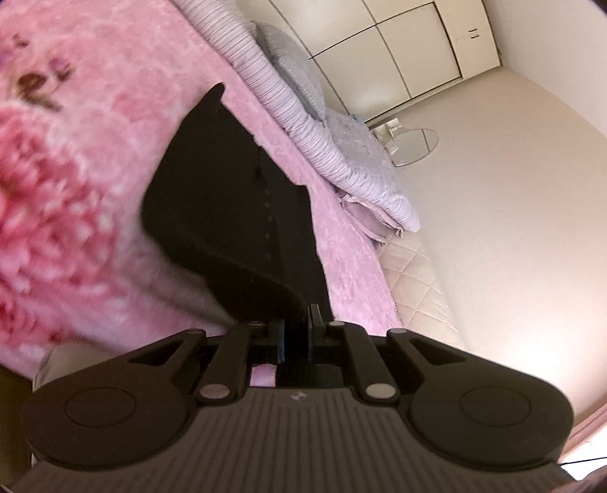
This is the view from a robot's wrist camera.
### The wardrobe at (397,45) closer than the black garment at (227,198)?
no

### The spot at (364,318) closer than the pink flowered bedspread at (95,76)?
no

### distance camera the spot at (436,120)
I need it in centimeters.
208.6 cm

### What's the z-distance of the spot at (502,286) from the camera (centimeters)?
125.8 cm

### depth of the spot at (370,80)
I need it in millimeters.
2175 mm

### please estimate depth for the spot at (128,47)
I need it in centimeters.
32.9 cm

